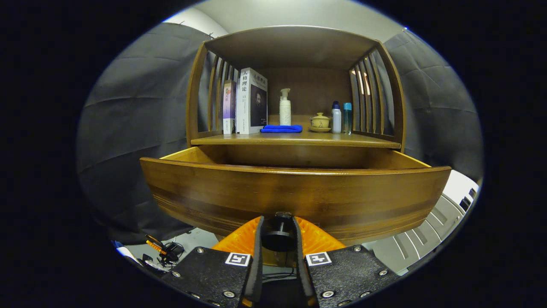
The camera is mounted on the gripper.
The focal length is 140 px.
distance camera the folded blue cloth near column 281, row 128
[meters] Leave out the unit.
0.471
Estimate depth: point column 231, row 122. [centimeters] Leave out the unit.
47.3
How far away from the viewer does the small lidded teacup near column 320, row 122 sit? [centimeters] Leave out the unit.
46.9
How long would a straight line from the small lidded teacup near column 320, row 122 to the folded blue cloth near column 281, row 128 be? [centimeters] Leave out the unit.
14.2
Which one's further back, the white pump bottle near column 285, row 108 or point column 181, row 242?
point column 181, row 242
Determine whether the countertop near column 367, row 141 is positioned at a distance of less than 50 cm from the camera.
Yes.
